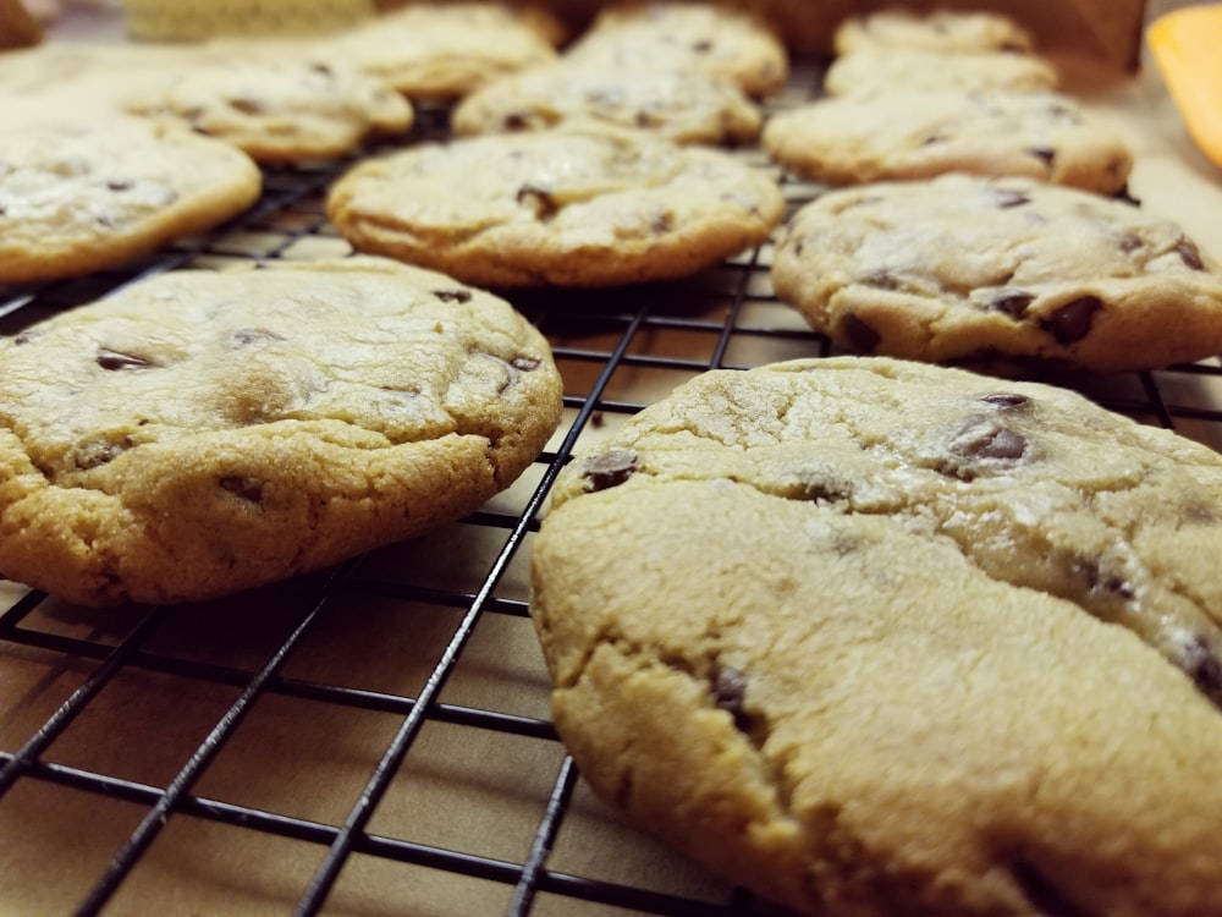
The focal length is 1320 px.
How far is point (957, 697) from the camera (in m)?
0.144
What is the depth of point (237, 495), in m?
0.172
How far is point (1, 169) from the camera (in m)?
0.259
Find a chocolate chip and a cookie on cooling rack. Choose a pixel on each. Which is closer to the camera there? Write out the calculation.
Chocolate chip: pixel (987, 440), depth ≈ 17.1 cm
Cookie on cooling rack: pixel (557, 207), depth ≈ 25.3 cm
Comparison: 17.1 < 25.3
Answer: chocolate chip
